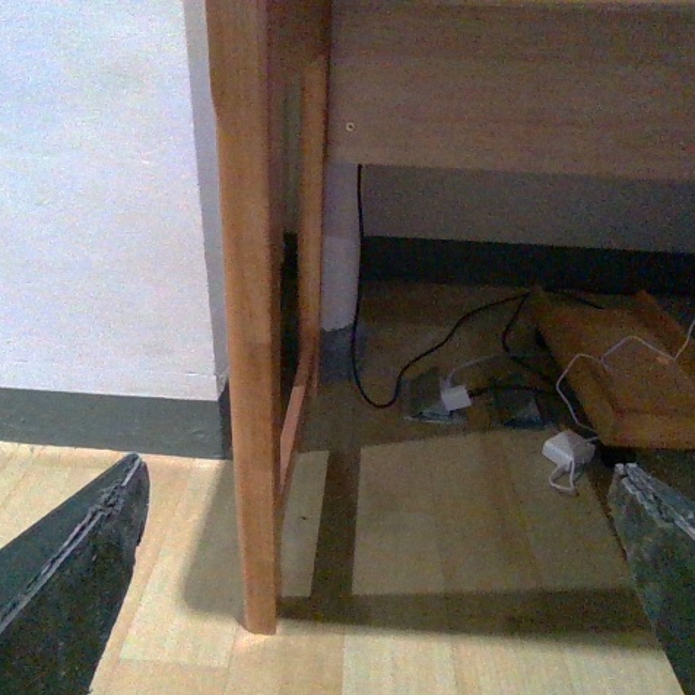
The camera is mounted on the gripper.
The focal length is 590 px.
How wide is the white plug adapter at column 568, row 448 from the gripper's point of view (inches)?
2.6 inches
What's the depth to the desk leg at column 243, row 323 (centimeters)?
43.8 centimeters
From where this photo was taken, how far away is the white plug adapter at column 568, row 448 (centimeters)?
92.4 centimeters
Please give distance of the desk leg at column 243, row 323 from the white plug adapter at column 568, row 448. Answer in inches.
26.9 inches
